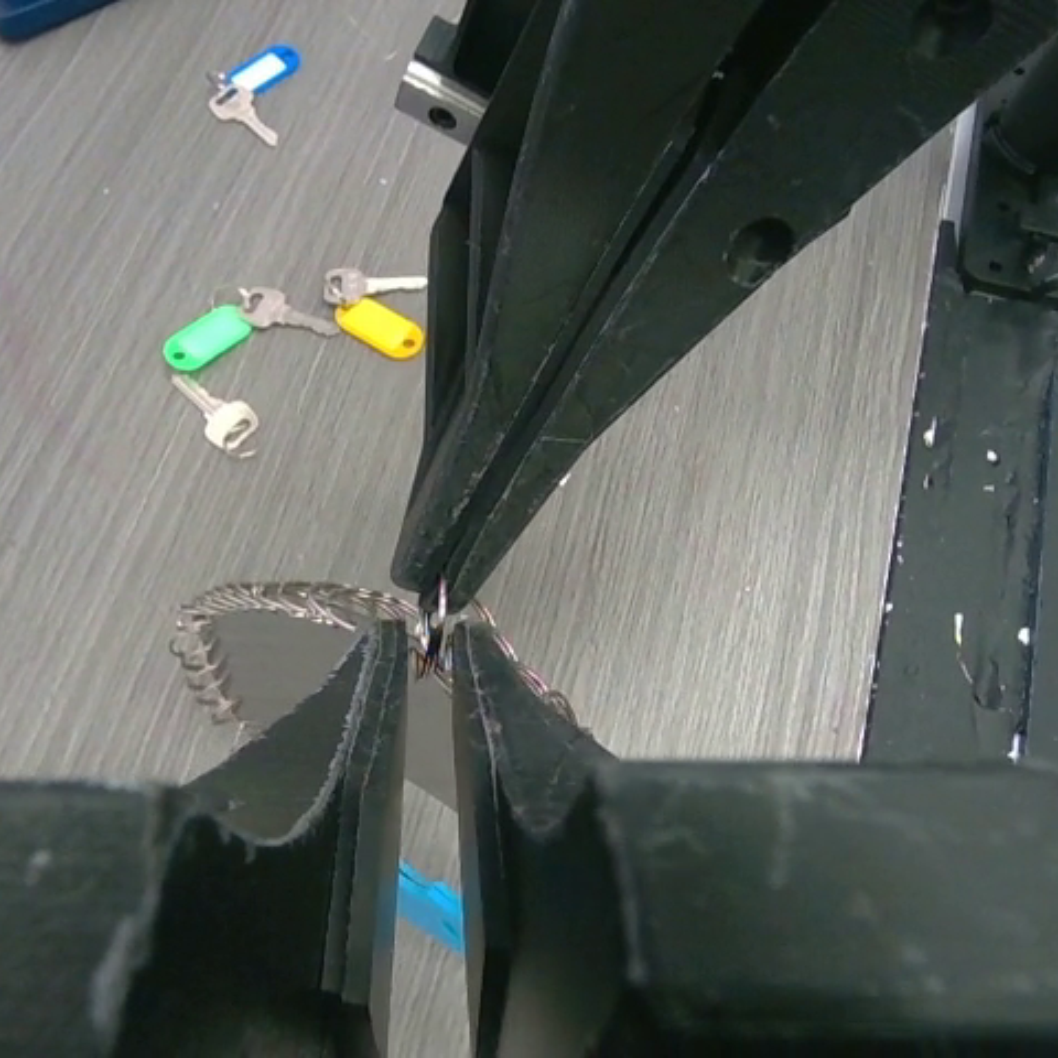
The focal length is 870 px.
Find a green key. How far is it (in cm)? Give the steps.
Location: (219, 331)
Opposite edges: (170, 363), (240, 316)
Size in pixels = √((240 − 170)² + (363 − 316)²) = 84 px
Real size ≈ 4.1 cm
Distance from the camera = focal length × real size / size in pixels = 870 × 4.1 / 84 = 42.5 cm
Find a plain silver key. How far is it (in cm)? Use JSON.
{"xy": [347, 285], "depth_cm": 43.7}
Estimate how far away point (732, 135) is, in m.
0.11
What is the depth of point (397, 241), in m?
0.45
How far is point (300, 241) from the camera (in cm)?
45.3
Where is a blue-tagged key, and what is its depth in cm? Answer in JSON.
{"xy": [263, 71], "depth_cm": 49.7}
